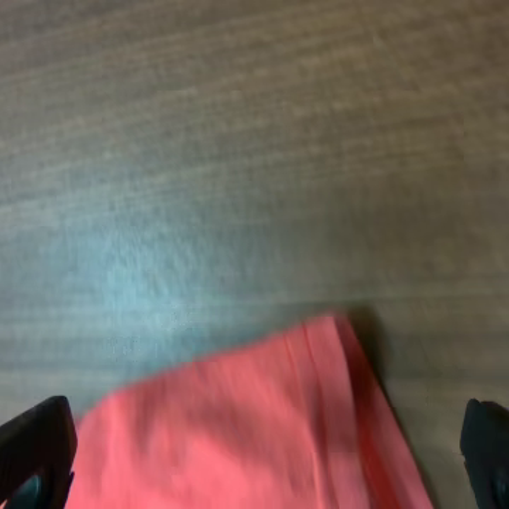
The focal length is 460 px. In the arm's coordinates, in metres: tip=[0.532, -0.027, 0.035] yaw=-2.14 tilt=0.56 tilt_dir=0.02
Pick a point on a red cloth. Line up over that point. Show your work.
Red cloth: at (259, 429)
Spot straight below the gripper: (326, 376)
Gap right in the picture: about -0.021 m
Gap up in the picture: about -0.018 m
Picture right, in the arm's axes = (cos(yaw), sin(yaw)) = (cos(-2.14), sin(-2.14)) = (-0.539, -0.842)
Picture up, in the arm's axes = (-sin(yaw), cos(yaw)) = (0.842, -0.539)
Move = gap right * picture right + gap up * picture up = -0.021 * (-0.539, -0.842) + (-0.018) * (0.842, -0.539) = (-0.004, 0.027) m
Target = tip + move = (0.532, -0.027) + (-0.004, 0.027) = (0.528, 0.000) m
Length of the move = sqrt((-0.004)^2 + 0.027^2) = 0.027 m
Lined up to begin with (within 0.02 m)? 0.027 >= 0.02, so no
